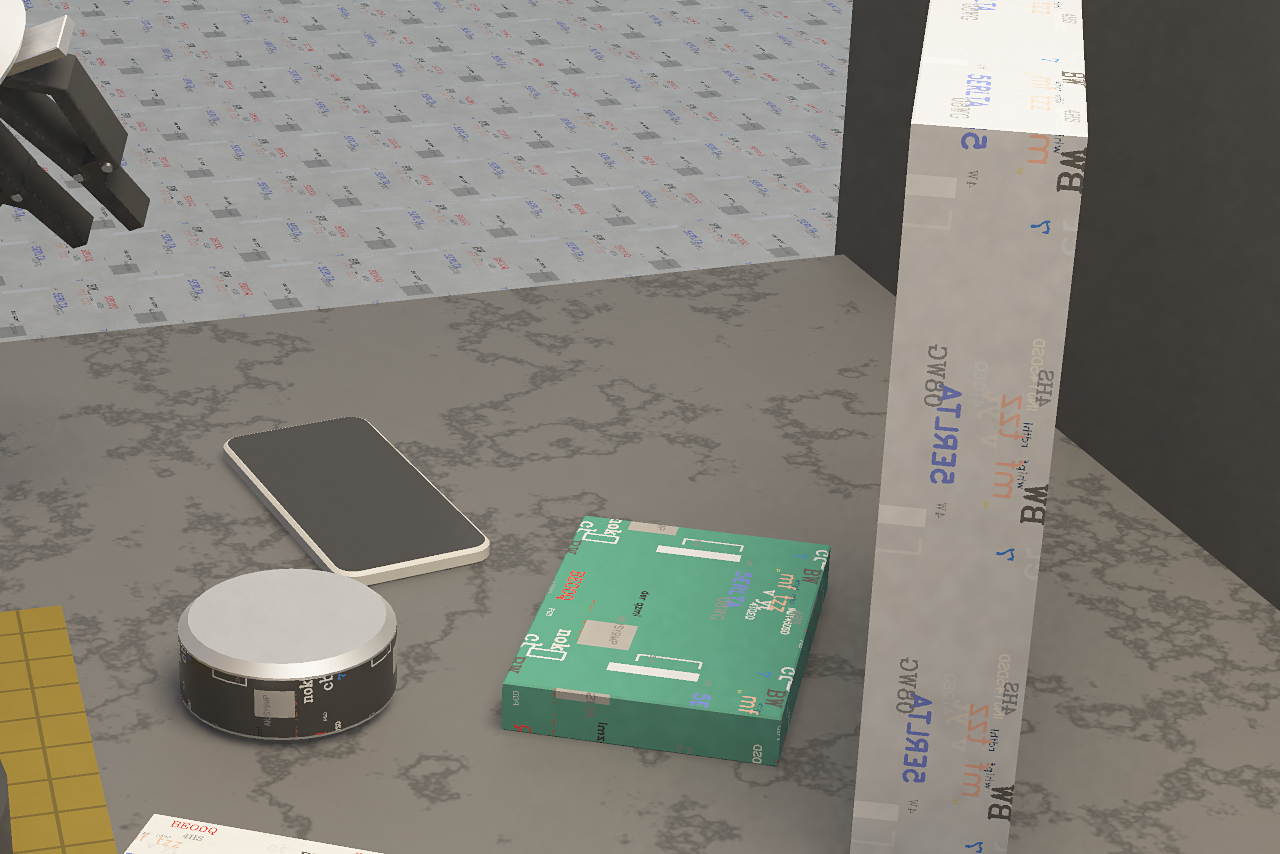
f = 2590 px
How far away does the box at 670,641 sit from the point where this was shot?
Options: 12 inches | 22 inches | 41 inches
41 inches
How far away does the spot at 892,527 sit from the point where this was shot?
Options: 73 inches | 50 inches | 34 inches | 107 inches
34 inches
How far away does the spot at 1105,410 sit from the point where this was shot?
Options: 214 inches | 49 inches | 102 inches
49 inches
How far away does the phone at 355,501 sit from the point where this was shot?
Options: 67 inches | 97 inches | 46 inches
46 inches
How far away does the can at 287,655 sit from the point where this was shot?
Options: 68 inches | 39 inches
39 inches
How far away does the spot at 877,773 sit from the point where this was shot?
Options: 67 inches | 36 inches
36 inches
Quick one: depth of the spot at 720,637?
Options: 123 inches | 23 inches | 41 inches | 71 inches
41 inches
